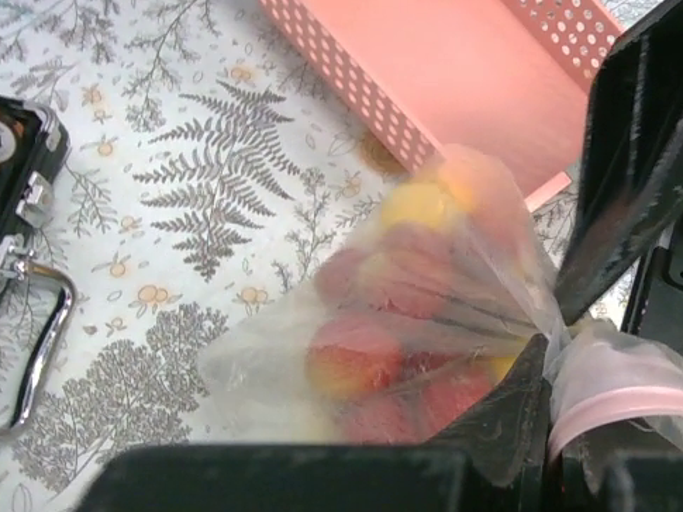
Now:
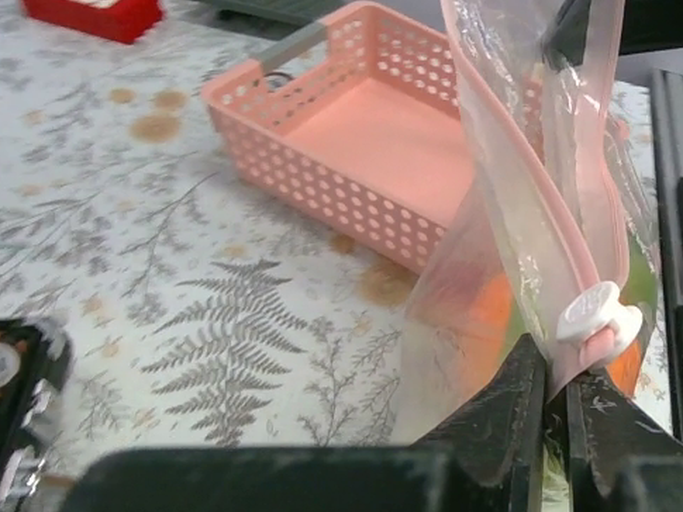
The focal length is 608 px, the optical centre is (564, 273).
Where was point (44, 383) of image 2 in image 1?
[38, 175]
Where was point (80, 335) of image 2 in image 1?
[78, 126]
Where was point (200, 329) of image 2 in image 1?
[195, 150]
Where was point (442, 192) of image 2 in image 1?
[465, 63]
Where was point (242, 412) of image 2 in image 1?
[223, 244]
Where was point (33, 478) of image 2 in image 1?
[21, 265]
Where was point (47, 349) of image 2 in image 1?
[44, 140]
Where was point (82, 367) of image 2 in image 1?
[76, 160]
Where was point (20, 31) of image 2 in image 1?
out of view
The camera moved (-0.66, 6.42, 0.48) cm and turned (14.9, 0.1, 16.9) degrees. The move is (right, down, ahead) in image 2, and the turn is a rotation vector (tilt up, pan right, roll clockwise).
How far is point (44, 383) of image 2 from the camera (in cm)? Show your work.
Match in image 1: (38, 175)
Lens distortion: too large to triangulate
Depth ~ 34.4 cm
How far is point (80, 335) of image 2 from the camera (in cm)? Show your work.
Match in image 1: (78, 126)
Lens distortion: too large to triangulate
Depth ~ 40.3 cm
